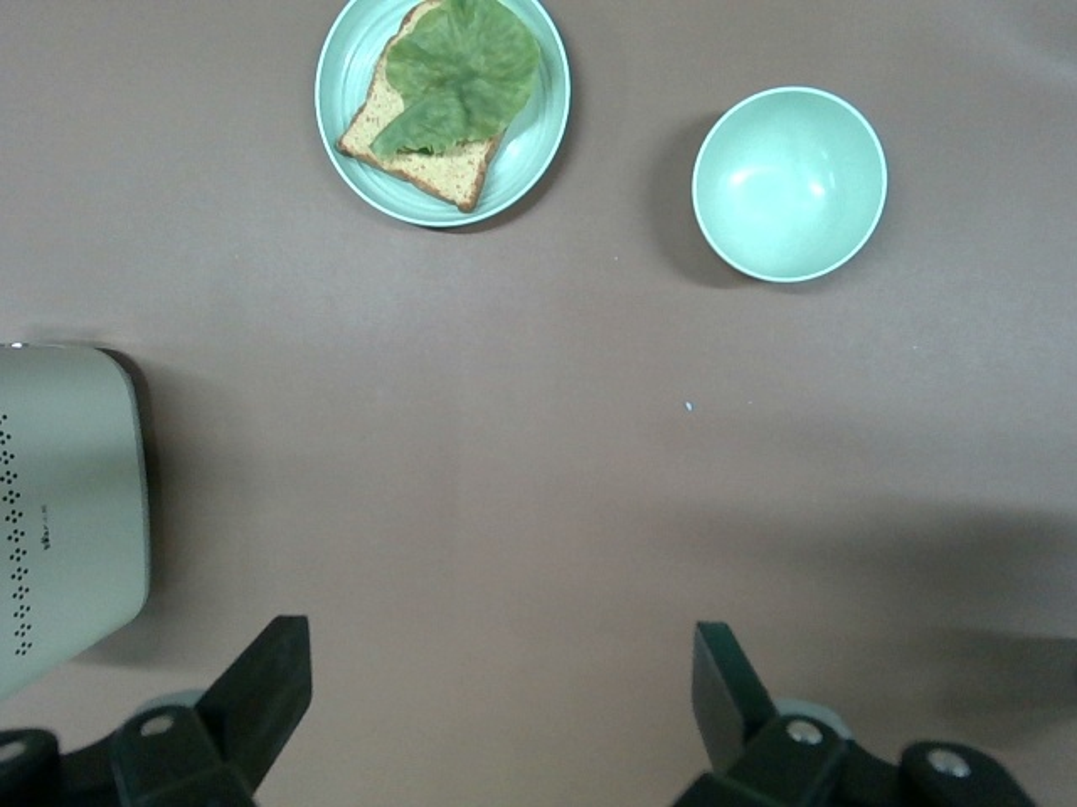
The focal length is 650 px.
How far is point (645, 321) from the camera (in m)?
0.53
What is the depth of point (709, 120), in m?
0.51
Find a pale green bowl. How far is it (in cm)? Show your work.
Pixel: (788, 184)
Opposite edges: (790, 86), (790, 283)
Size in pixels = 283 - 86 = 197 px
Physical size ~ 13.9 cm
Depth = focal length * physical size / size in pixels = 650 * 13.9 / 197 = 45.9 cm
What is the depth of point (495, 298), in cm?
53.6
